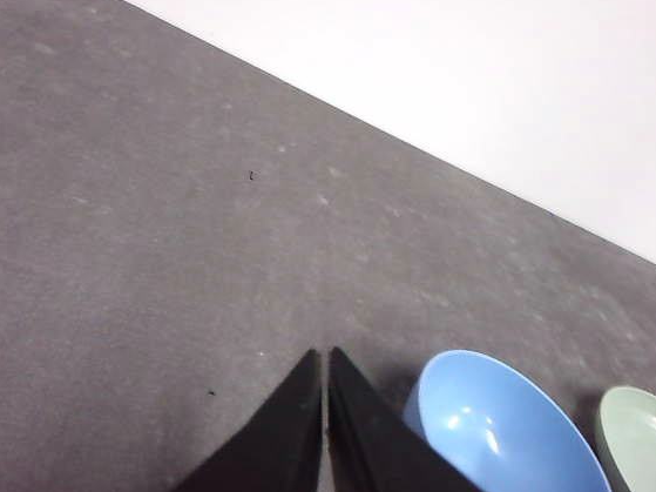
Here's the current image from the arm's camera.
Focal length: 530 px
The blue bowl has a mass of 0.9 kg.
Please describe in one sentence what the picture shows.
The picture shows a dark gripper above a grey-brown surface, with a blue bowl and part of a pale green dish at the lower right and a plain white area behind.
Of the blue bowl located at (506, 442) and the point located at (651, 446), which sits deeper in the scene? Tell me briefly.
It's the point located at (651, 446).
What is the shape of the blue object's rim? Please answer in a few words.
Round
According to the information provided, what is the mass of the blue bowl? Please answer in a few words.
0.9 kg
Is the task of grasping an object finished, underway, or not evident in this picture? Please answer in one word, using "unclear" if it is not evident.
Unclear
